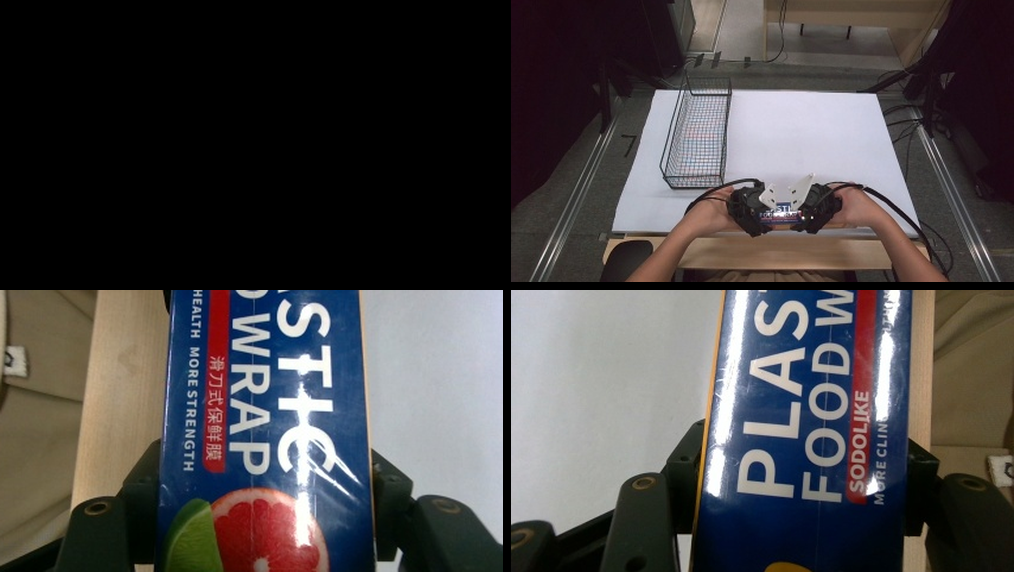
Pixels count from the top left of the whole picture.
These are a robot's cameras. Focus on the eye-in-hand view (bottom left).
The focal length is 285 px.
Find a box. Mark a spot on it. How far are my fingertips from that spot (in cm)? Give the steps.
Where the fingertips would meet: at (260, 463), depth ≈ 11.2 cm
Box: at (265, 447), depth ≈ 6.8 cm
Forward = object depth − fingertip depth = 6.8 − 11.2 = -4.4 cm
Right of the fingertips ≈ -0.2 cm
Down from the fingertips ≈ -0.6 cm
Distance = √(forward² + right² + down²) = √((-4.4)² + (-0.2)² + (-0.6)²) = 4.4 cm
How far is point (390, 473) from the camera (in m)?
0.077
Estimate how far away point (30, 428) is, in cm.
16.8
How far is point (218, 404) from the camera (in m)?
0.069
